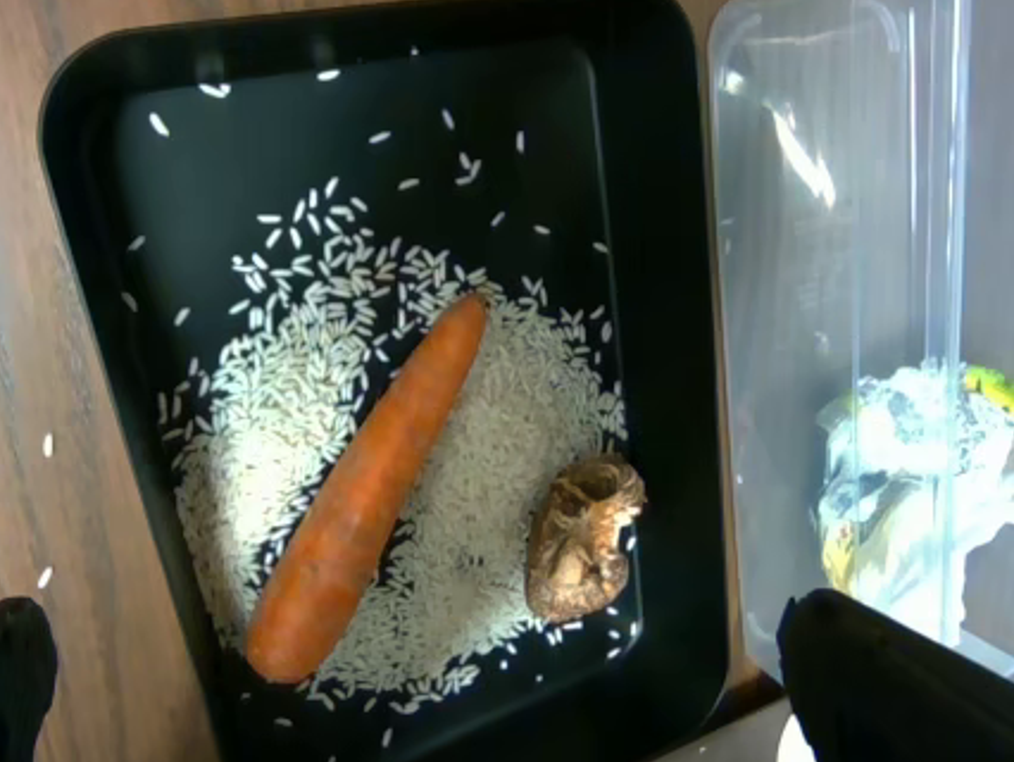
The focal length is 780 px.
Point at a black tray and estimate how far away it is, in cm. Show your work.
Position in the image: (560, 63)
Opposite edges: (125, 431), (715, 371)
Apparent size = sqrt((715 - 125)**2 + (431 - 371)**2) = 593 px
Actual size ~ 19.0 cm
Depth = focal length * actual size / apparent size = 780 * 19.0 / 593 = 25.0 cm
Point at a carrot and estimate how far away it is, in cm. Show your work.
Position in the image: (327, 570)
Opposite edges: (269, 677), (470, 295)
Apparent size = sqrt((470 - 269)**2 + (677 - 295)**2) = 432 px
Actual size ~ 13.3 cm
Depth = focal length * actual size / apparent size = 780 * 13.3 / 432 = 24.0 cm
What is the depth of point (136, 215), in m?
0.214
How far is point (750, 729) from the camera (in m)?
0.373
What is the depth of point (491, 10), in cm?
22.4
